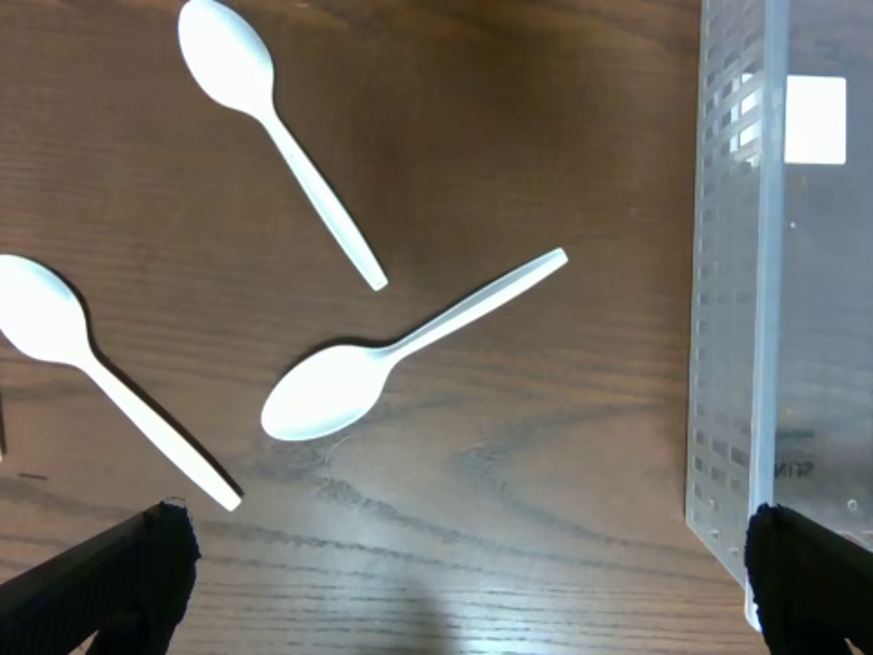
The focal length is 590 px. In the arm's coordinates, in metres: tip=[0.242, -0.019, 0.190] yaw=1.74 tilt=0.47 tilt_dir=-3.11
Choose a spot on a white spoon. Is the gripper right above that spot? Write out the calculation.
White spoon: pixel (37, 312)
Spot straight below the gripper: (434, 397)
Offset right in the picture ≈ -0.194 m
Offset up in the picture ≈ 0.039 m
Picture right, in the arm's axes = (cos(yaw), sin(yaw)) = (cos(1.74), sin(1.74)) = (-0.168, 0.986)
Picture up, in the arm's axes = (-sin(yaw), cos(yaw)) = (-0.986, -0.168)
Move = offset right · picture right + offset up · picture up = -0.194 · (-0.168, 0.986) + 0.039 · (-0.986, -0.168) = (-0.006, -0.198) m
Goal = tip + move = (0.242, -0.019) + (-0.006, -0.198) = (0.236, -0.217) m
Length of the move = √((-0.006)² + (-0.198)²) = 0.198 m
Lined up (within 0.02 m)? 0.198 ≥ 0.02, so no
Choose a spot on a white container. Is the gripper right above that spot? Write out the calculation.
White container: pixel (866, 319)
Spot straight below the gripper: (434, 397)
Offset right in the picture ≈ 0.226 m
Offset up in the picture ≈ 0.042 m
Picture right, in the arm's axes = (cos(yaw), sin(yaw)) = (cos(1.74), sin(1.74)) = (-0.168, 0.986)
Picture up, in the arm's axes = (-sin(yaw), cos(yaw)) = (-0.986, -0.168)
Move = offset right · picture right + offset up · picture up = 0.226 · (-0.168, 0.986) + 0.042 · (-0.986, -0.168) = (-0.079, 0.216) m
Goal = tip + move = (0.242, -0.019) + (-0.079, 0.216) = (0.163, 0.197) m
Length of the move = √((-0.079)² + 0.216²) = 0.230 m
Lined up (within 0.02 m)? 0.230 ≥ 0.02, so no
